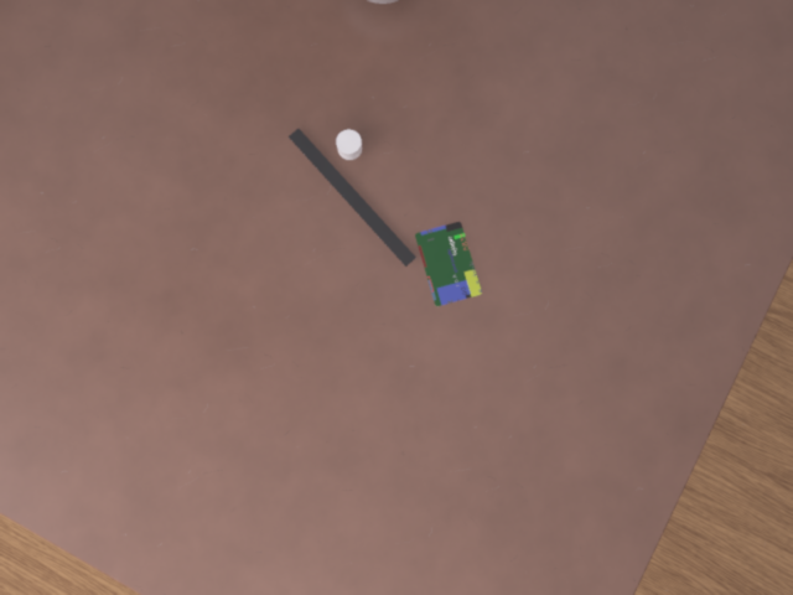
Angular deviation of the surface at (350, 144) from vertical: 89 deg
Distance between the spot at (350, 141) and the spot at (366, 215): 8.3 cm
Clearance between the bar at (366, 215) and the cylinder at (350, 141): 1.4 cm
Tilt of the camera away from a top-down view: 8 deg
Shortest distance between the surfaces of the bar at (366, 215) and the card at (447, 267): 0.5 cm
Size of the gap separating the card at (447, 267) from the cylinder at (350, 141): 11.0 cm
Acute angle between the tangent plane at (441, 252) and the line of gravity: 90 deg
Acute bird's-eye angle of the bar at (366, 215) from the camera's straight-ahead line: 41 deg
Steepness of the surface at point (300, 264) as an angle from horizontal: 0 deg
